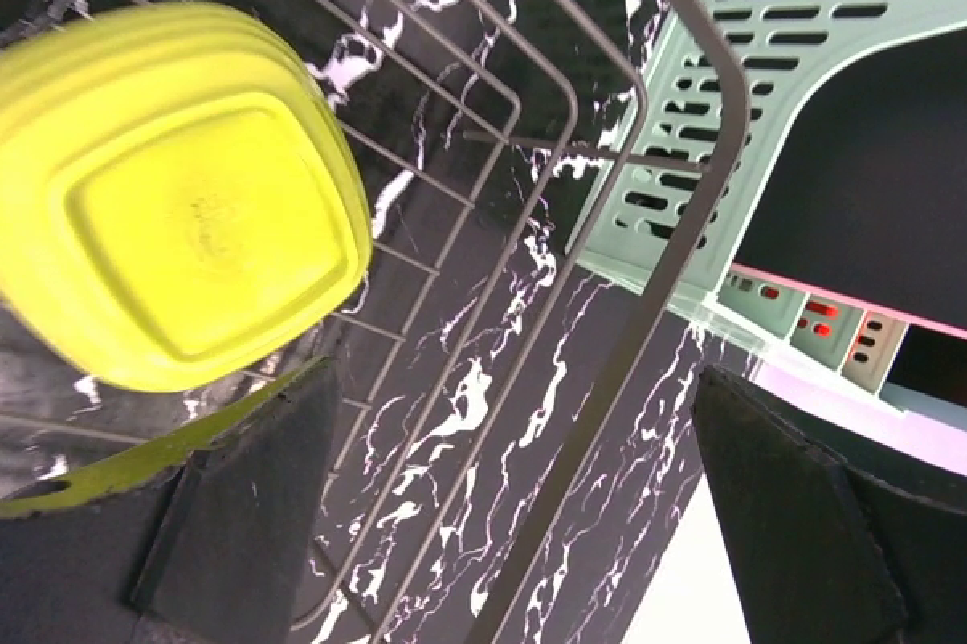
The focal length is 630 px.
Tell me how far into the scene the dish rack at (640, 248) sits, measured from the camera.
(A) 4.7 cm (B) 16.0 cm (C) 29.5 cm (D) 8.7 cm
C
Tell me how far into the scene the yellow-green round plastic bowl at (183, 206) sits, measured from the camera.
(A) 8.2 cm (B) 14.4 cm
B
What's the lateral misalignment of the yellow-green round plastic bowl relative to the jaws?
(A) 7.6 cm left (B) 7.6 cm right
A
How far should the hand move laterally to line up with the dish rack at (640, 248)?
(A) 5.8 cm right (B) 5.8 cm left
A
